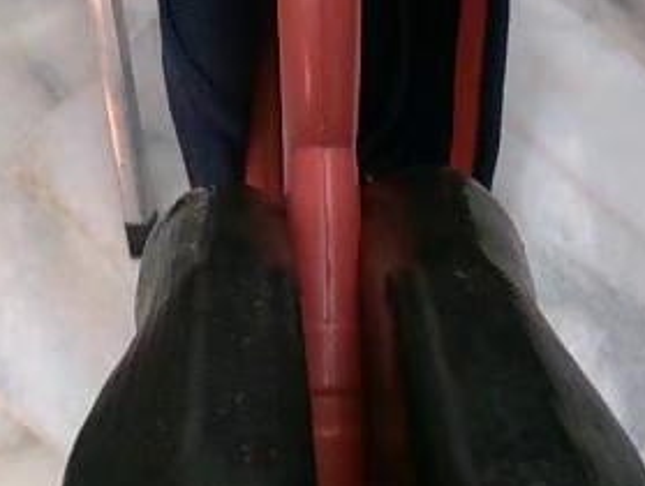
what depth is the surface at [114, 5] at 64.0 centimetres
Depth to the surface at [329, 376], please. 7.6 centimetres
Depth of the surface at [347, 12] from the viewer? 8.7 centimetres
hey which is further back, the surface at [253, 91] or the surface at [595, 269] The surface at [595, 269]
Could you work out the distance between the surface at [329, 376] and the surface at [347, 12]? 3.4 centimetres
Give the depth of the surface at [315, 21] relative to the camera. 8.6 centimetres
